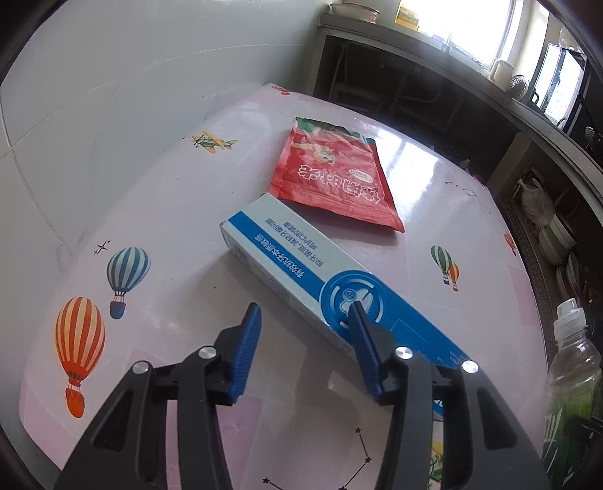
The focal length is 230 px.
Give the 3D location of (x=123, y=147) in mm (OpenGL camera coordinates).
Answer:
(-215, 129, -198)

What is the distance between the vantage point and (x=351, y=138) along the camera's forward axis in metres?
0.308

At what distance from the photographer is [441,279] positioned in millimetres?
195

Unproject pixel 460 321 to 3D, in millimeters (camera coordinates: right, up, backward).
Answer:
(145, -62, -171)

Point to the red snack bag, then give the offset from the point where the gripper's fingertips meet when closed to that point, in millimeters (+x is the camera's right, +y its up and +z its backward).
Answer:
(335, 176), offset (36, 116, -105)

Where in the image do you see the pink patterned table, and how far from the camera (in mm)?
(181, 210), 185 mm

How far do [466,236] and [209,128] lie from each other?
0.379m

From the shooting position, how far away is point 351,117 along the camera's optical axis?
1.307 ft

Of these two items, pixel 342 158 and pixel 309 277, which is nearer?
pixel 309 277

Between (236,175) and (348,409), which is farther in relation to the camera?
(236,175)

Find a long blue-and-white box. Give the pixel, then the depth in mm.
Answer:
[301, 271], 136 mm

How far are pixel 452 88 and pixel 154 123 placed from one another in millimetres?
1235

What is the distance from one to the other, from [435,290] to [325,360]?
124 millimetres

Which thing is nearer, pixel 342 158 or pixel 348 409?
pixel 348 409

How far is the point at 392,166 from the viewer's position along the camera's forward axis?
1.005 feet

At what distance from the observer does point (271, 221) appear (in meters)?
0.153

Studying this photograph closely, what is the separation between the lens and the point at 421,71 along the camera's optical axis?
0.707 meters

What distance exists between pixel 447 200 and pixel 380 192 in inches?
5.20

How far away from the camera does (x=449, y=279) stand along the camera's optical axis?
0.649 feet

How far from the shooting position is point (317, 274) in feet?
0.447
